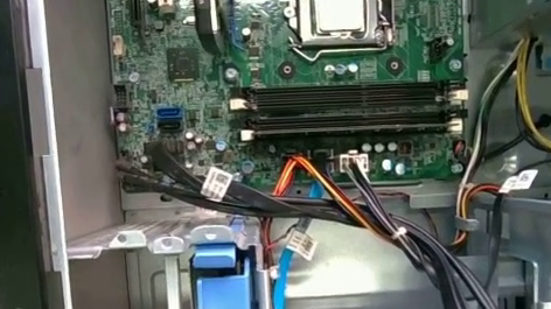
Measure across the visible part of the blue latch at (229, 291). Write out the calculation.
Real span ≈ 2.3 cm
Opposite edges: (195, 293), (251, 290)
Span in the image = √((251 - 195)² + (293 - 290)²) = 56 px
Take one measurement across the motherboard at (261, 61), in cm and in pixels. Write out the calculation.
Real span ≈ 24.2 cm
Opposite edges: (112, 61), (462, 61)
Span in the image = 462 - 112 = 350 px
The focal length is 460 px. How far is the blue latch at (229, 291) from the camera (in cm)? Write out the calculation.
Depth = focal length × real span / span in the image = 460 × 2.3 / 56 = 18.9 cm
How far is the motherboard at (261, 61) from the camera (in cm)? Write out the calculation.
Depth = focal length × real span / span in the image = 460 × 24.2 / 350 = 31.8 cm
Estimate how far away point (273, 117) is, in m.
0.314
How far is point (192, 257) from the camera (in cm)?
19.6
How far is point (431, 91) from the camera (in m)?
0.317
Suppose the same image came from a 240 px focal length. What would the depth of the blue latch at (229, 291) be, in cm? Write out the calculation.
Depth = focal length × real span / span in the image = 240 × 2.3 / 56 = 9.9 cm
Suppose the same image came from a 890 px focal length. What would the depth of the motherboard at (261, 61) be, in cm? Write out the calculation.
Depth = focal length × real span / span in the image = 890 × 24.2 / 350 = 61.5 cm
